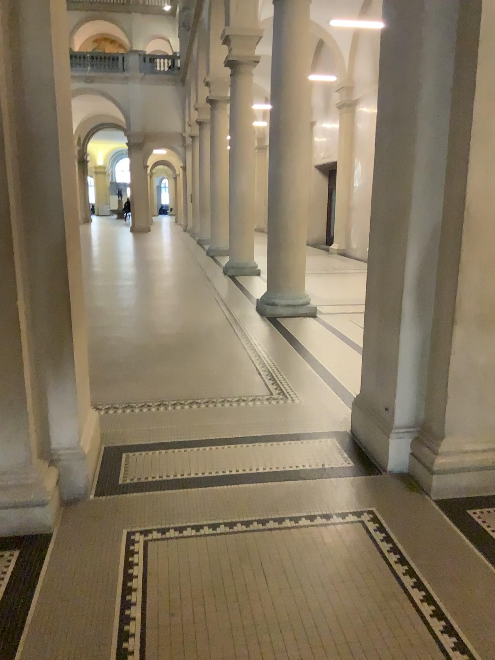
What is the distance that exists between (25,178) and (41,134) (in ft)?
0.71

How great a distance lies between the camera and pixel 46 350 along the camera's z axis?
265cm

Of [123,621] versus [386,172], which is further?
[386,172]

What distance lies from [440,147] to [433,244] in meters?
0.49

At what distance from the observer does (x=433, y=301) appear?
2904mm

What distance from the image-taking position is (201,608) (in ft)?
6.86

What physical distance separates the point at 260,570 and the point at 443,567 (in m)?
0.78

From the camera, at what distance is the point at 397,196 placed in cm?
300

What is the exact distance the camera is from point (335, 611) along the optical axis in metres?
2.08

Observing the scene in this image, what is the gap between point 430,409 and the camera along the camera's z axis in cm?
299

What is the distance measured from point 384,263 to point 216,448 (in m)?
1.53

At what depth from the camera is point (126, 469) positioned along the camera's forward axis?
318 centimetres

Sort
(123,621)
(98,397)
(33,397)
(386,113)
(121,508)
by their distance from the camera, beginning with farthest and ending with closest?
1. (98,397)
2. (386,113)
3. (121,508)
4. (33,397)
5. (123,621)

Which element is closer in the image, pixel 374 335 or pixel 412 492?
pixel 412 492

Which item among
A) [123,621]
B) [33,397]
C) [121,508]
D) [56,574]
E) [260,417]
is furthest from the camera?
[260,417]

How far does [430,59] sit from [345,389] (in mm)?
2555

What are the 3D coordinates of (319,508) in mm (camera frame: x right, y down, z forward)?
(371, 938, 2777)

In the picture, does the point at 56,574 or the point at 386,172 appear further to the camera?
the point at 386,172

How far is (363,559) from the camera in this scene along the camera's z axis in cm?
237

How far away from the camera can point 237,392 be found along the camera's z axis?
14.4 ft

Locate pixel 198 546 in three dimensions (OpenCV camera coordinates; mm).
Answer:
(-215, 1006, 2463)

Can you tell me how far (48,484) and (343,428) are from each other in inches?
77.9

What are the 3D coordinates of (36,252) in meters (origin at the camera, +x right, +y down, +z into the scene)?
(-0.97, -0.32, 2.53)
